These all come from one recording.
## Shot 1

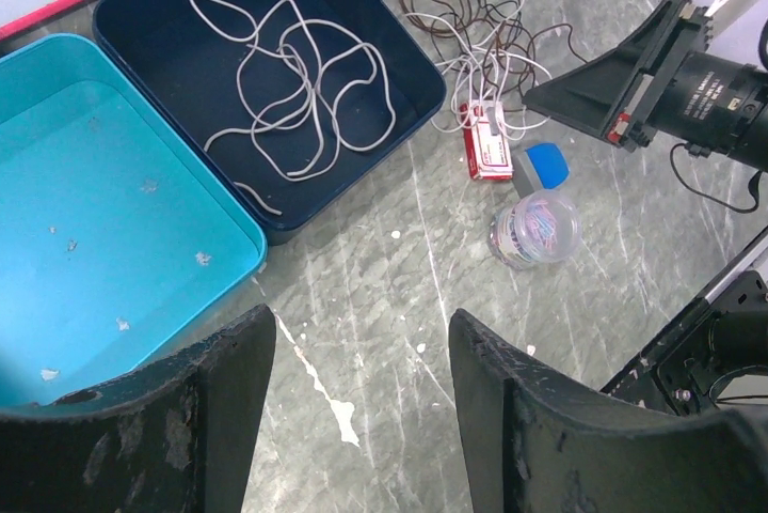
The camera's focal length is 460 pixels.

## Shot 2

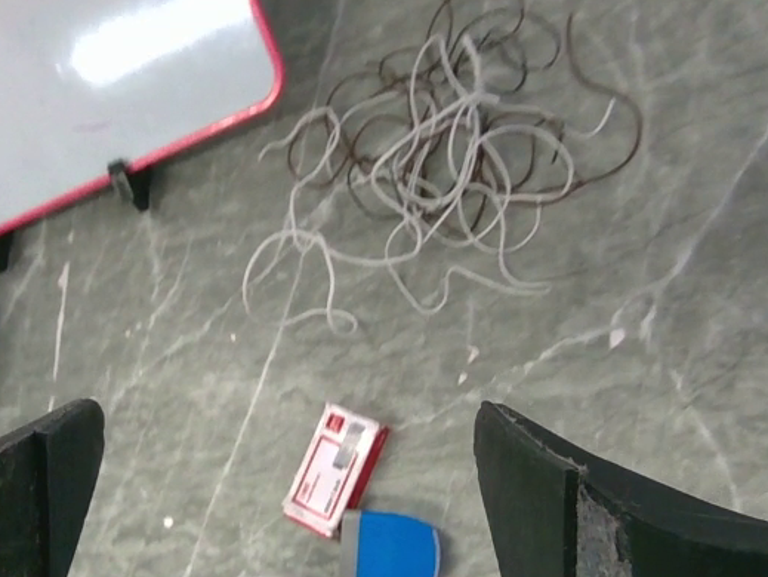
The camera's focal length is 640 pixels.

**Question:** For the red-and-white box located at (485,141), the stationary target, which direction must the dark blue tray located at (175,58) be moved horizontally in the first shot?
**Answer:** right

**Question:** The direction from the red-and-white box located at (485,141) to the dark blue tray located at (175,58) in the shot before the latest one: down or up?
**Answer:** up

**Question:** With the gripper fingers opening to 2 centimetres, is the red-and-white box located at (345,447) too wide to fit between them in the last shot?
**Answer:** Yes.

